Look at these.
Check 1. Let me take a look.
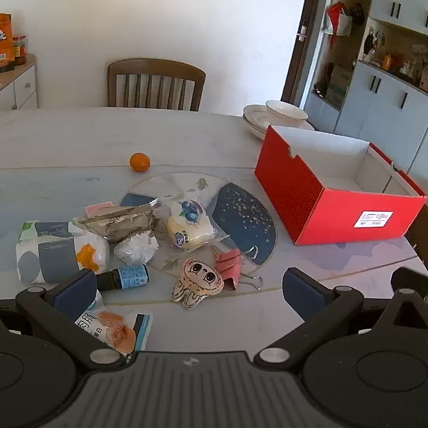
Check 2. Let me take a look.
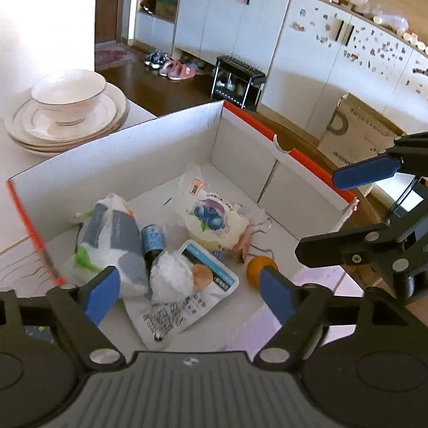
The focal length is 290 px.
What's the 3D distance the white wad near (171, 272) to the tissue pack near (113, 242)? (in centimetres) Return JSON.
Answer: {"value_cm": 5.9}
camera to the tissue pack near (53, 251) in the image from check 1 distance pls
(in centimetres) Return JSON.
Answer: {"value_cm": 29.6}
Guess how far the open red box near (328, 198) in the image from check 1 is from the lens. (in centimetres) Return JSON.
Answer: {"value_cm": 36.5}
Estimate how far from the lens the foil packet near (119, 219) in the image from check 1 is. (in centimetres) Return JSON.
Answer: {"value_cm": 33.0}
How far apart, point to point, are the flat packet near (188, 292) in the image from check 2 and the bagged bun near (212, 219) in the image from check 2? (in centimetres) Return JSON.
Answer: {"value_cm": 7.6}
